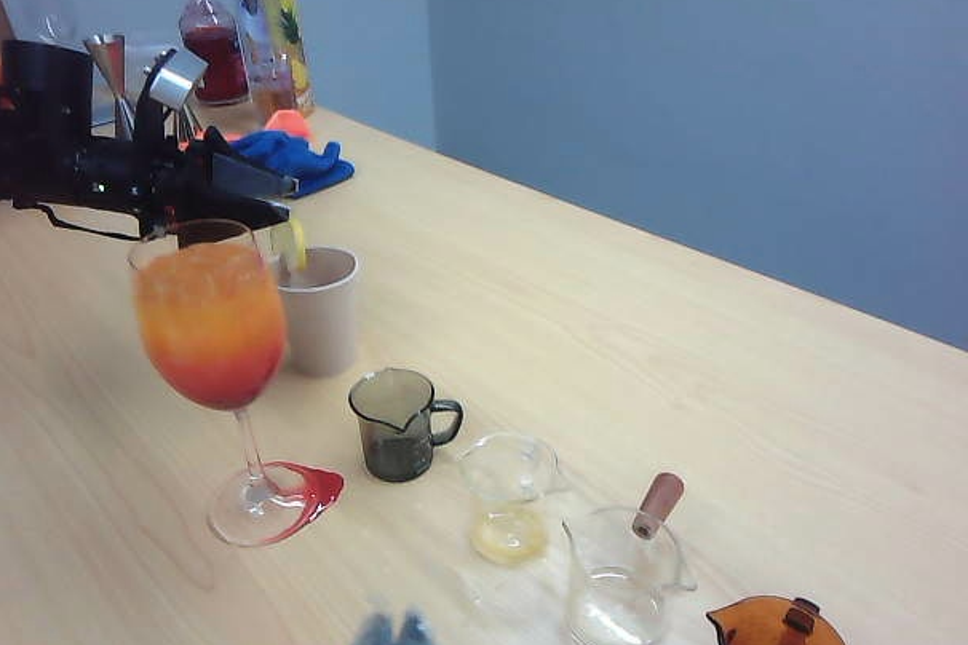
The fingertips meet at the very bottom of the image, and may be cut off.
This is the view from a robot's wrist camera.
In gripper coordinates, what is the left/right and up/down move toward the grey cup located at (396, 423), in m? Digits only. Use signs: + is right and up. -0.045, -0.223
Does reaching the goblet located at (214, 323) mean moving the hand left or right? left
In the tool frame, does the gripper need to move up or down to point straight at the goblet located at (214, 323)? down
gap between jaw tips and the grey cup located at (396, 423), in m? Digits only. 0.400
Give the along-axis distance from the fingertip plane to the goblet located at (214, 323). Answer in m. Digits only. 0.266
